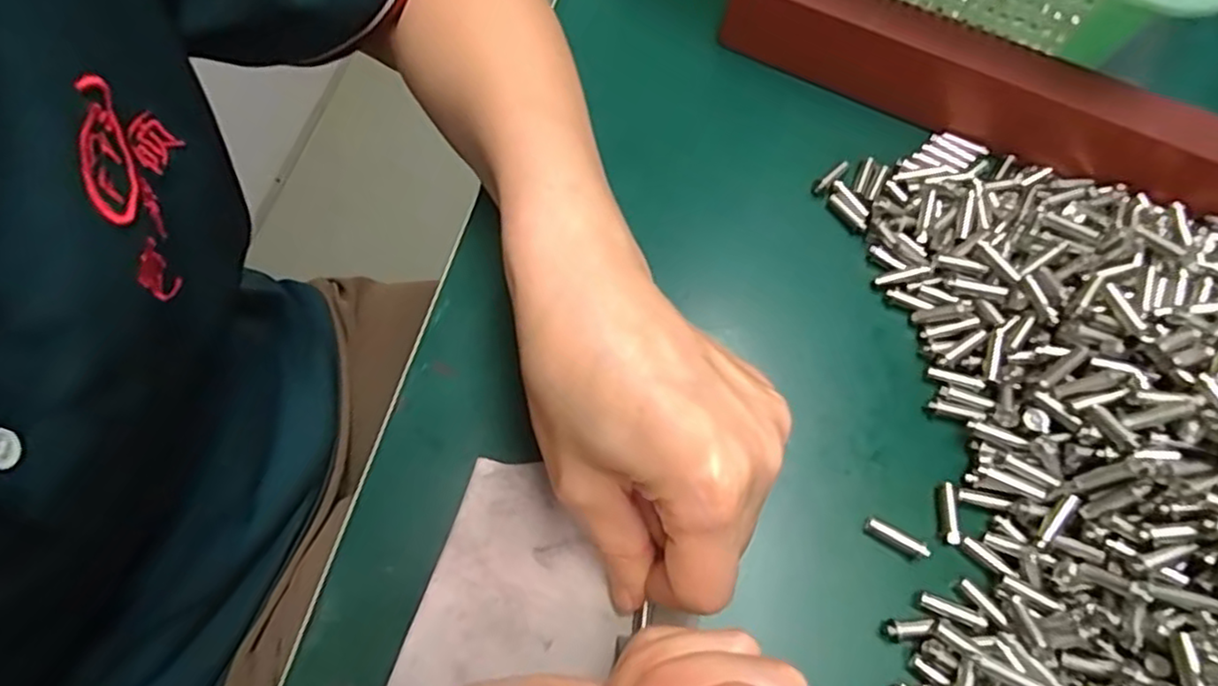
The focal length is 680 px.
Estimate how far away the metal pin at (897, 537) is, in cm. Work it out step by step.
Opposite edges: (864, 521), (929, 557)
Physical span ≈ 2.5 cm
Apparent span = √((929 − 864)² + (557 − 521)²) = 74 px
Depth = focal length × physical span / apparent span = 680 × 2.5 / 74 = 23.0 cm
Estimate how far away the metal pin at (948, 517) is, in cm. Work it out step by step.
Opposite edges: (945, 482), (952, 545)
Physical span ≈ 2.2 cm
Apparent span = √((952 − 945)² + (545 − 482)²) = 63 px
Depth = focal length × physical span / apparent span = 680 × 2.2 / 63 = 23.7 cm
